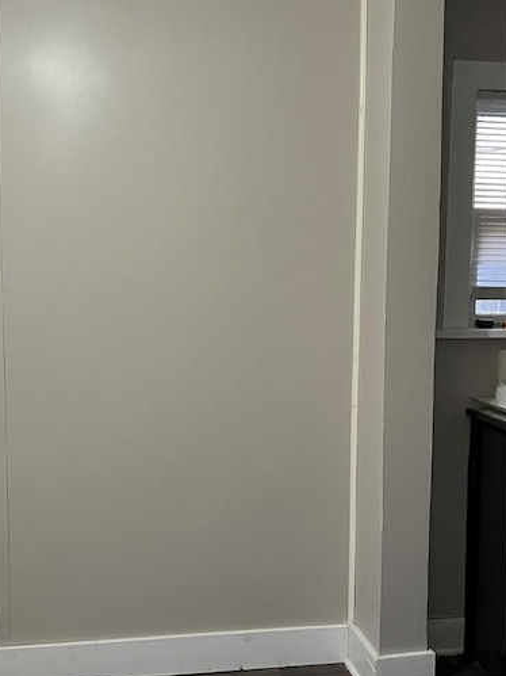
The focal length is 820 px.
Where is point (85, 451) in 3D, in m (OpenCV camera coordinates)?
(-0.57, 0.39, 2.79)

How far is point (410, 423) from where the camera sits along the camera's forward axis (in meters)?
2.74

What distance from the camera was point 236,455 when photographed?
290 cm

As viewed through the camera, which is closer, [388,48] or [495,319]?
[388,48]

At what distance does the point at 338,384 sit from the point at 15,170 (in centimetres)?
133

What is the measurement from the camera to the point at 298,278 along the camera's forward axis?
289 centimetres

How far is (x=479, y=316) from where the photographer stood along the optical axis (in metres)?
3.13

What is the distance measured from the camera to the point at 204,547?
9.49ft

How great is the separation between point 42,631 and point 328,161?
1.91m

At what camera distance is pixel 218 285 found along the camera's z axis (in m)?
2.84

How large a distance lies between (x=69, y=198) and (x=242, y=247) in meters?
0.61

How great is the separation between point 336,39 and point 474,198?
2.52 feet

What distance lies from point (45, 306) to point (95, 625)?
1120 millimetres

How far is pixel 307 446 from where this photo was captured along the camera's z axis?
2.95 m

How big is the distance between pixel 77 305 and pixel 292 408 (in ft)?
2.74

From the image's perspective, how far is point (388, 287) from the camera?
269 cm

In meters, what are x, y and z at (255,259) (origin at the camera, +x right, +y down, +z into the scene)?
(0.01, -0.27, 2.86)

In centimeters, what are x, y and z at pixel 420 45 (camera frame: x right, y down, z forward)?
(53, -93, 263)

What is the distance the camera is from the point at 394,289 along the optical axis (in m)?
2.70
